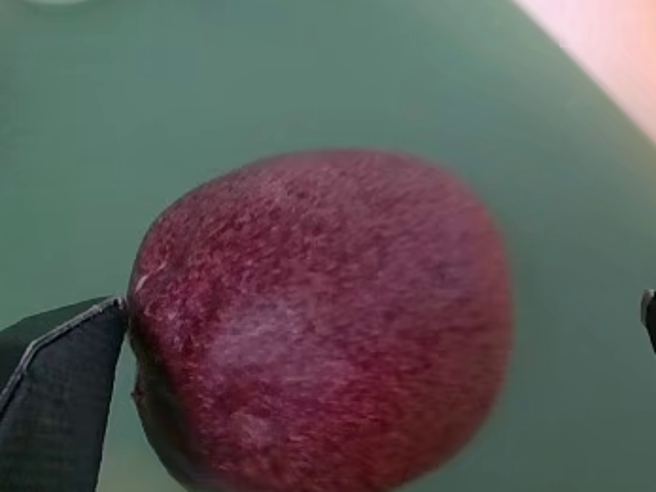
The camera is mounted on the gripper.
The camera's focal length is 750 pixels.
Operator: Not the pixel distance, the real one: how far is point [624, 52] from point [490, 101]?
Robot: Approximately 0.045 metres
Operator: Looking at this photo, is point [116, 17] farther from the camera than point [224, 197]? Yes or no?
Robot: Yes
Operator: From where the camera stands, is point [93, 462] or point [490, 101] closer?
Robot: Point [93, 462]
Operator: Measure how far point [93, 462] and point [414, 250] are from each other.
Robot: Approximately 0.049 metres
Operator: depth from camera for point [269, 311]
Robot: Approximately 0.093 metres
Operator: How far is point [414, 250] from where the picture was taken?
Robot: Approximately 0.101 metres
Operator: Distance of point [269, 311] relative to point [224, 197]?
Robot: Approximately 0.021 metres
